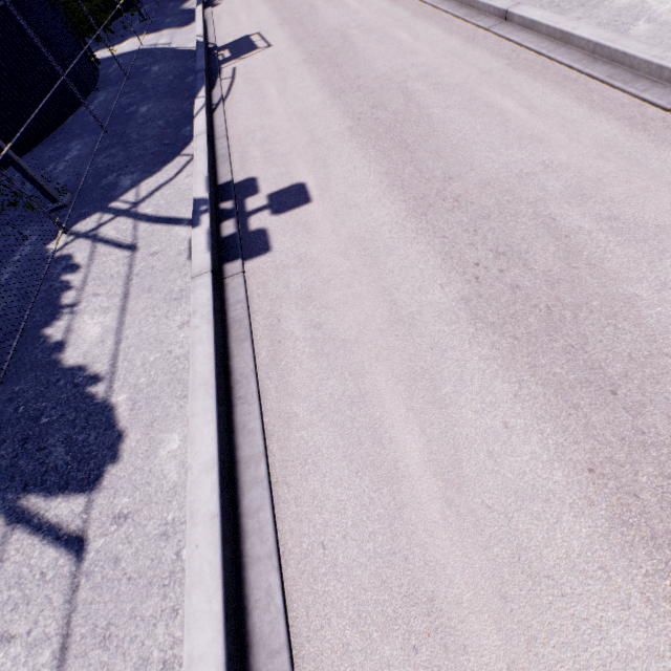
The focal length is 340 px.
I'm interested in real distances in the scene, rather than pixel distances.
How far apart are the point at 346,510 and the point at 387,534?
0.40 metres

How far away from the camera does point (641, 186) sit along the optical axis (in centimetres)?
418

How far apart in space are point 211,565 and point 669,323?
468 centimetres

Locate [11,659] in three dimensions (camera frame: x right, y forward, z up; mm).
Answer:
(-2994, 3096, -2994)

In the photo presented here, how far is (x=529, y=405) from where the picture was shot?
311 centimetres

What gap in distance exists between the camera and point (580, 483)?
8.82ft

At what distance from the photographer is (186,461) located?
3889mm

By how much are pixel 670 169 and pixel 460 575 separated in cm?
535

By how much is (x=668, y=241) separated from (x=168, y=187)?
29.4 ft

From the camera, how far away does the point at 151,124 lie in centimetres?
1009

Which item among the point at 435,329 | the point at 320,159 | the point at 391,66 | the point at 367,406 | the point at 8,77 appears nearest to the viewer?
the point at 367,406

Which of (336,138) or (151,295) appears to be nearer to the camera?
(151,295)

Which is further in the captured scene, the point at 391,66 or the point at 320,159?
the point at 391,66

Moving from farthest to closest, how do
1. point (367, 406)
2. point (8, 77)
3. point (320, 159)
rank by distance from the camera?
1. point (8, 77)
2. point (320, 159)
3. point (367, 406)

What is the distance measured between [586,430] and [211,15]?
2325 cm

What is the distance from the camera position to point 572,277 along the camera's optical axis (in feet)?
12.2

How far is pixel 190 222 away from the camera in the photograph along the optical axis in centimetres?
680

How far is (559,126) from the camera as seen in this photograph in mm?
5223

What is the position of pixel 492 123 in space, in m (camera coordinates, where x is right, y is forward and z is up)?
(2.67, 5.72, 3.62)

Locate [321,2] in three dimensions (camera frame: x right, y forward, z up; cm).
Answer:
(-55, 1297, 1287)

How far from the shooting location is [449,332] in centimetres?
373

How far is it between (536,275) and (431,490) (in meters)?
2.68

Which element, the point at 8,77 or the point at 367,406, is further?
the point at 8,77
